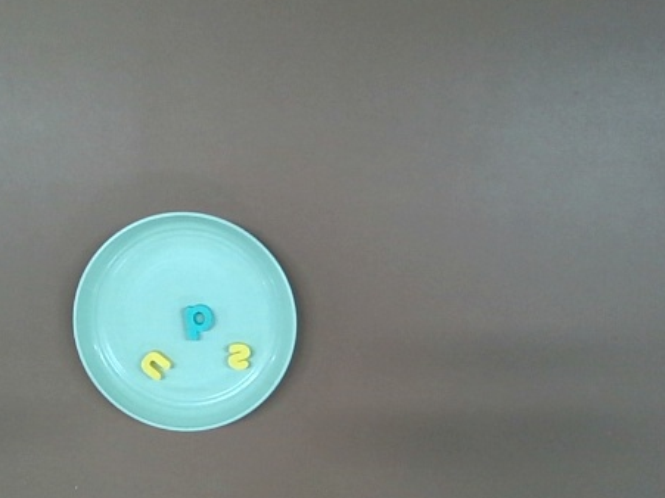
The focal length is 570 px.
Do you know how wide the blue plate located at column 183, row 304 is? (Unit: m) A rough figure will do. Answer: Close to 0.20 m.
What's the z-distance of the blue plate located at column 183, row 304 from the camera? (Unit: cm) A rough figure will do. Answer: I'd estimate 52 cm.
